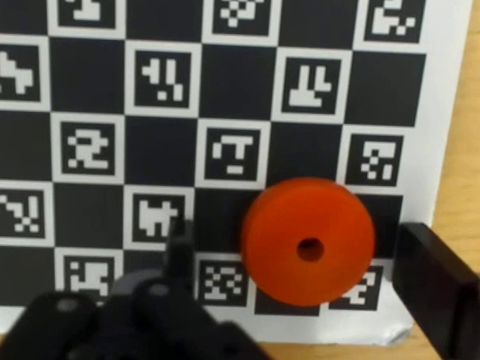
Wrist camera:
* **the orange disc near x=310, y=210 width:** 0.037 meters
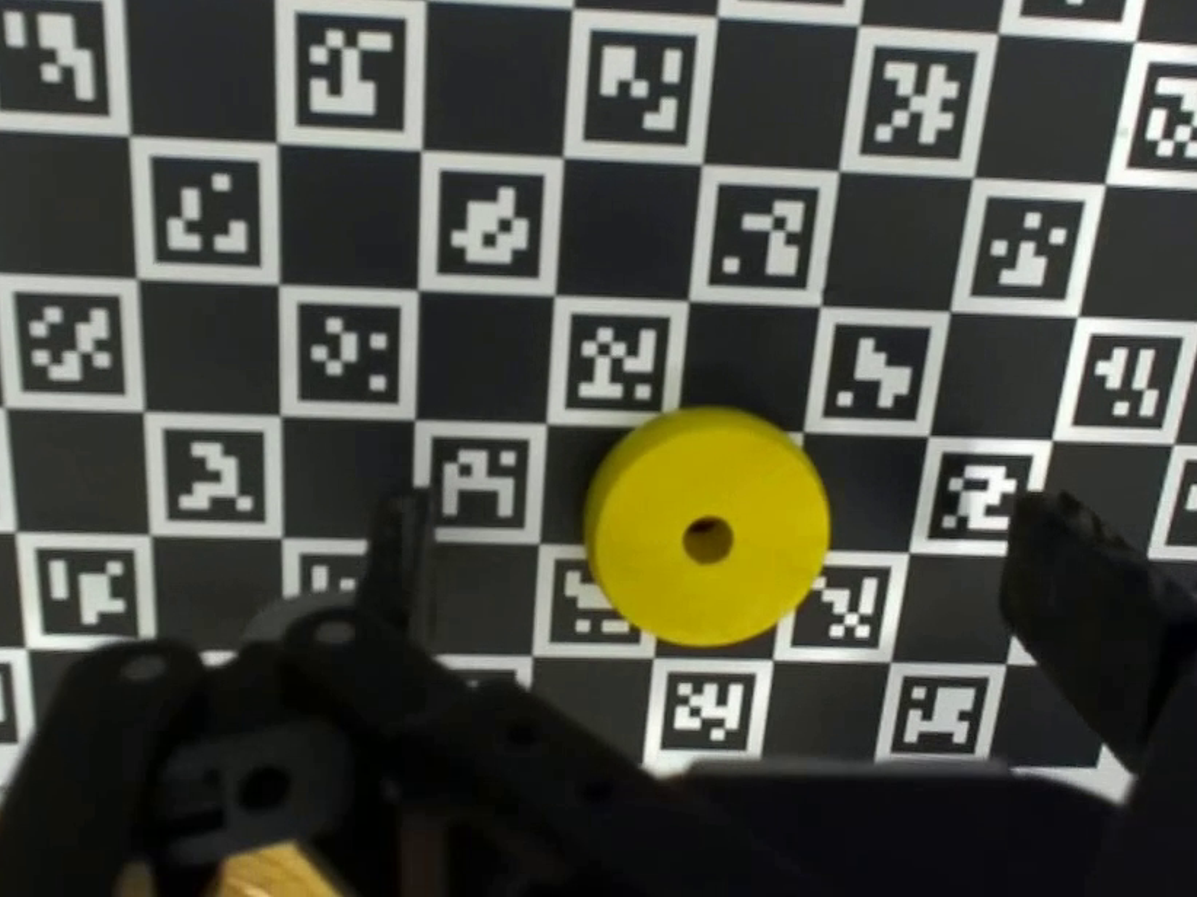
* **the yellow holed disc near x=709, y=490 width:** 0.036 meters
